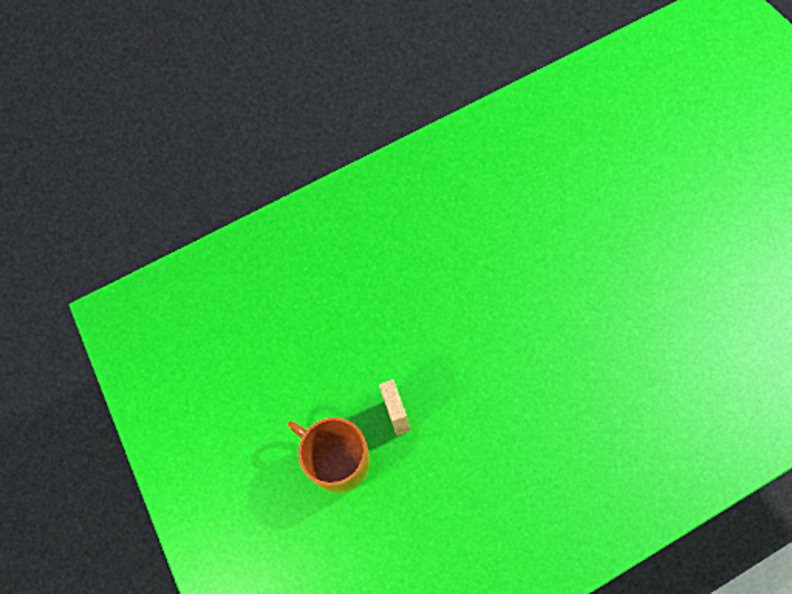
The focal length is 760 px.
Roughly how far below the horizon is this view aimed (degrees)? Approximately 65 degrees.
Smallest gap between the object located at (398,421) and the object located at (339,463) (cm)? Approximately 4.6 cm.
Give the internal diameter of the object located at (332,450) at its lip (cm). Approximately 9.0 cm.
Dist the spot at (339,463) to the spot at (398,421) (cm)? Approximately 12.4 cm.
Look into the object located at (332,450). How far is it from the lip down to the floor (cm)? Approximately 8.0 cm.
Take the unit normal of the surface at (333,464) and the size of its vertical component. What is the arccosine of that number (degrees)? Approximately 0 degrees.
